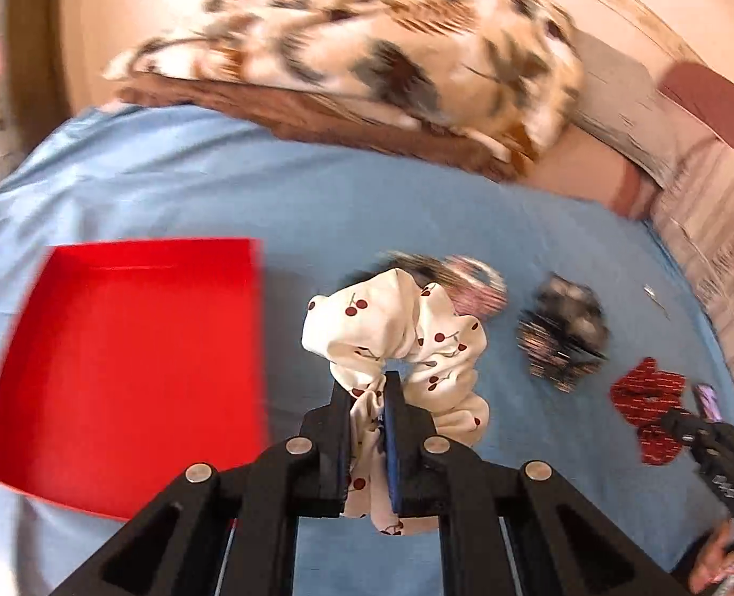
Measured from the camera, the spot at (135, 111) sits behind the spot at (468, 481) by 37.0 centimetres.
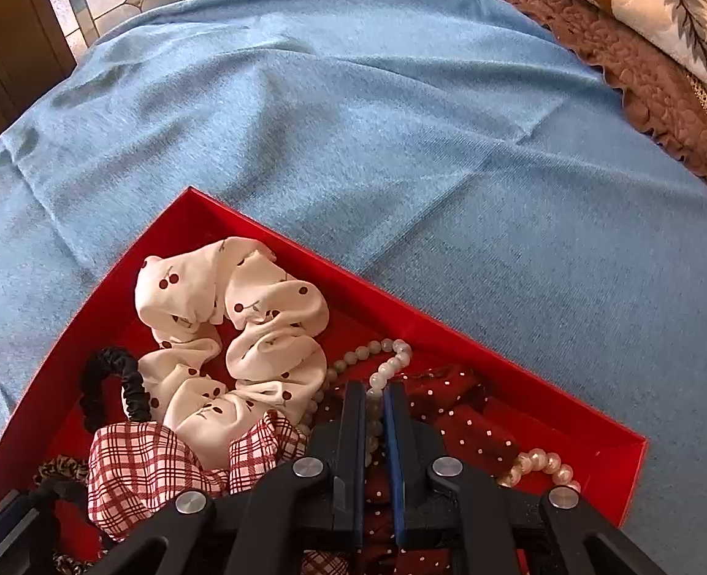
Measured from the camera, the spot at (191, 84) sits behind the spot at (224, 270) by 11.1 centimetres.
